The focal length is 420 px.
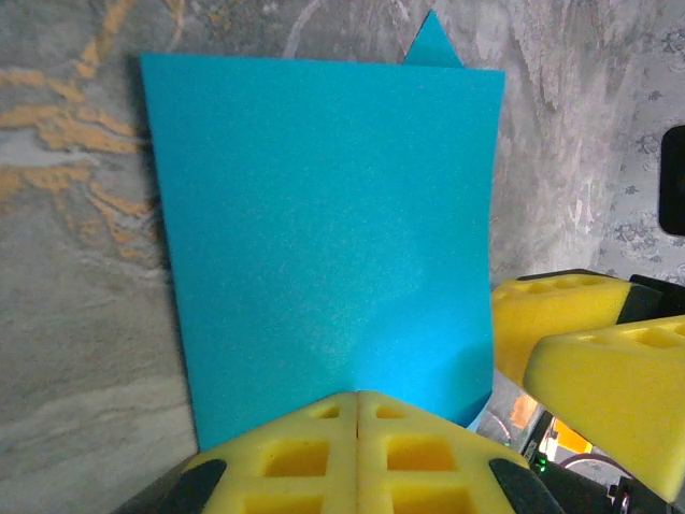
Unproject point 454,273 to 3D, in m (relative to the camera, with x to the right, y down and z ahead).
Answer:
(0.031, 0.005, 0.116)

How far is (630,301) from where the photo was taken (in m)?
0.15

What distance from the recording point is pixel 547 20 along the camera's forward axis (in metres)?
0.15

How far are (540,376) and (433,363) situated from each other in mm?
28

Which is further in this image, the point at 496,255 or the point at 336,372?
the point at 496,255

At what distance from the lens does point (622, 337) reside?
0.353ft

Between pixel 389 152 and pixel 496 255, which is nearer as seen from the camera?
pixel 389 152

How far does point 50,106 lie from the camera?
0.04m

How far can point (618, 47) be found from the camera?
29.0cm

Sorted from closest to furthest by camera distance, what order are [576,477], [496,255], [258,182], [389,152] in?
1. [258,182]
2. [389,152]
3. [496,255]
4. [576,477]

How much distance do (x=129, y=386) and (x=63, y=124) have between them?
3.3 centimetres

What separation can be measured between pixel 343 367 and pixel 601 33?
25.6 cm

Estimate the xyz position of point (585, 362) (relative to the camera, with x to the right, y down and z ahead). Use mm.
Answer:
(60, 26, 102)

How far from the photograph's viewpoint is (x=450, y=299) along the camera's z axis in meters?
0.12

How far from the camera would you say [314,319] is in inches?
3.04

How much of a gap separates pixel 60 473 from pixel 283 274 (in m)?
0.04

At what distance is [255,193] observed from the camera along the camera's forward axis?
61 millimetres

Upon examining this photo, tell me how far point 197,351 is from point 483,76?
8.9 centimetres

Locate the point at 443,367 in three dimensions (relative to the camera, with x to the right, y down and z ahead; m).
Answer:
(0.030, 0.032, 0.123)

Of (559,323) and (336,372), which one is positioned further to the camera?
(559,323)

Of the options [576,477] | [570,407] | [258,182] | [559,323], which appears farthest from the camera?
[576,477]

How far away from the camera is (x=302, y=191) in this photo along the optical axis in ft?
0.22

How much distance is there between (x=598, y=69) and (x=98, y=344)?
0.30 metres
